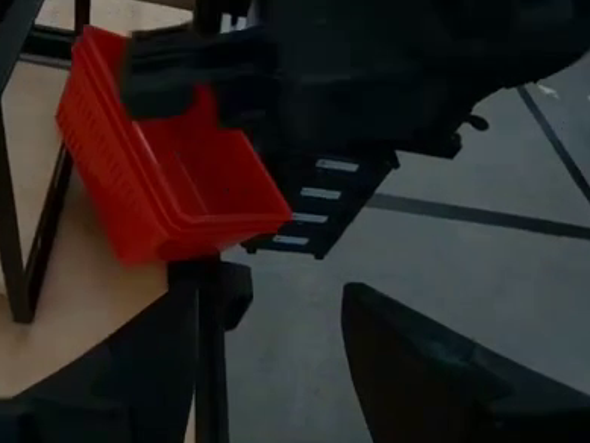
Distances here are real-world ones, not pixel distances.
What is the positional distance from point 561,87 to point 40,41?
296.8cm

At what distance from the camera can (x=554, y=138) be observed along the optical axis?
2.444 metres

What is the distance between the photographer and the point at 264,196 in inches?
13.72

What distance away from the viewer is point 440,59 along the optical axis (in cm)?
15.6

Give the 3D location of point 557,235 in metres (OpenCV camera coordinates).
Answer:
(0.976, 0.055, 1.976)

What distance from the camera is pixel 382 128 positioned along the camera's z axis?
175 mm

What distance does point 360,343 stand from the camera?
0.317 ft

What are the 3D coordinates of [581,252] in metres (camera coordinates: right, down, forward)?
(1.056, 0.116, 1.967)

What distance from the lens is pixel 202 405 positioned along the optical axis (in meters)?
0.298

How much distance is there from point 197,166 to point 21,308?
16.9cm

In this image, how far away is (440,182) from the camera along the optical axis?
194.5 centimetres

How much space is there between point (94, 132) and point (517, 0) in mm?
225

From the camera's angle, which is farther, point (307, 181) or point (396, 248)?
point (396, 248)

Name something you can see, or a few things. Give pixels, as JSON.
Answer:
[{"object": "red mesh-walled basket", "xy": [170, 160]}]

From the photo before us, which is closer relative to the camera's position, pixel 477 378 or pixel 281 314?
pixel 477 378

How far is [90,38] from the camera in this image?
276 millimetres

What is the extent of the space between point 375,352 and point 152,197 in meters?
0.208

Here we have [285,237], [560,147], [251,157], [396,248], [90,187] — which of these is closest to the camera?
[90,187]
